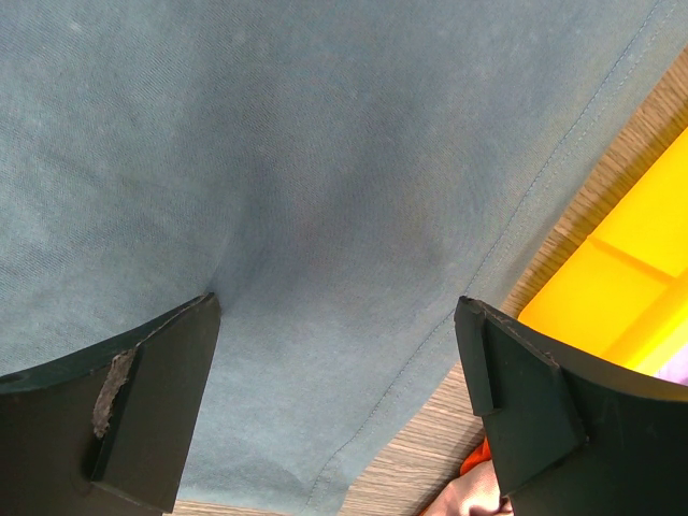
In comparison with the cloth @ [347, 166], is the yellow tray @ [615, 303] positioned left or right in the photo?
Right.
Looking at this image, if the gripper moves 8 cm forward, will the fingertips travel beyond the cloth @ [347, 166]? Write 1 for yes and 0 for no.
1
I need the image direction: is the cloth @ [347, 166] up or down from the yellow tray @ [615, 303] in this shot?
Up.
